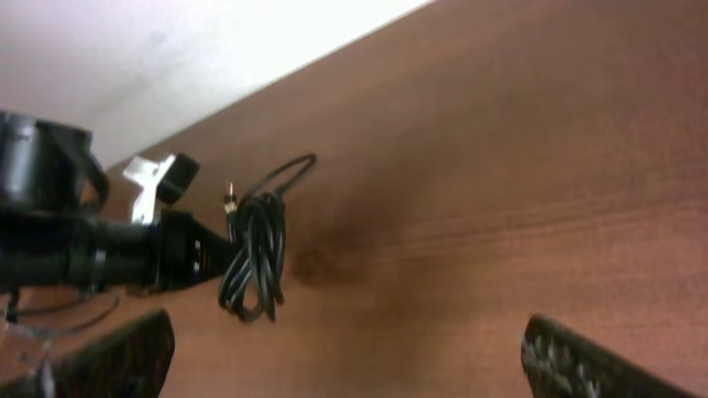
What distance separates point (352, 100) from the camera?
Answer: 20.8 inches
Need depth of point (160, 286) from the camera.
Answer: 11.9 inches
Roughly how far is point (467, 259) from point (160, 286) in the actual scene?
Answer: 10.3 inches
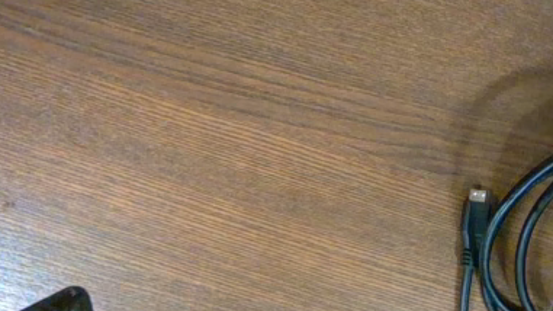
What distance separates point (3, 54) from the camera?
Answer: 11.6 inches
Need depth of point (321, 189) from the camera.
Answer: 10.9 inches
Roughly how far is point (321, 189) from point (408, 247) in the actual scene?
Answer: 2.4 inches
